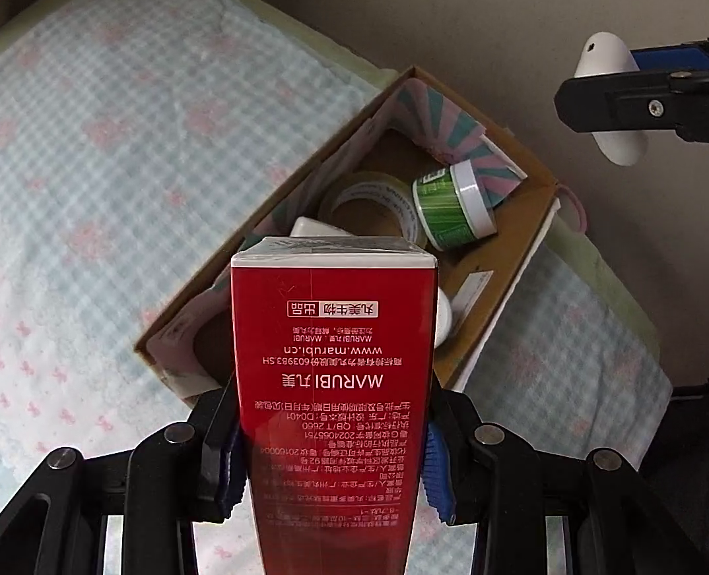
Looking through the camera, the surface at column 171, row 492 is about 6.3 cm away.
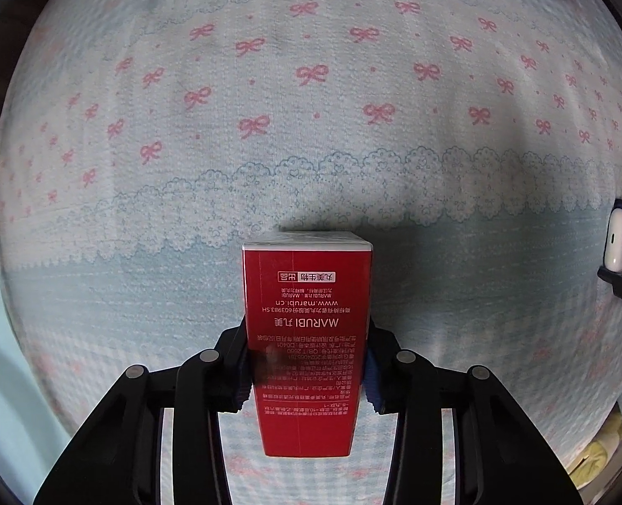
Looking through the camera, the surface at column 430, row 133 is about 10.0 cm away.
